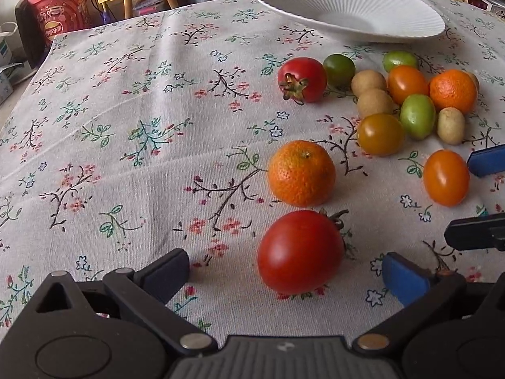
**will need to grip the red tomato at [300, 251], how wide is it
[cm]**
Approximately 3.8 centimetres.

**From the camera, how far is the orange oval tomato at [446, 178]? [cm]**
Approximately 15.6 centimetres.

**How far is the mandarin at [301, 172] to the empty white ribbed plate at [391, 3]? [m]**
Approximately 0.304 metres.

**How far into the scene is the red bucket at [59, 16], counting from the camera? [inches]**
Approximately 32.2 inches.

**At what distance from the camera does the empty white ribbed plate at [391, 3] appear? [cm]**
Approximately 31.3 centimetres.

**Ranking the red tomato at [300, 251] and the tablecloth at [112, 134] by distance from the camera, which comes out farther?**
The tablecloth.

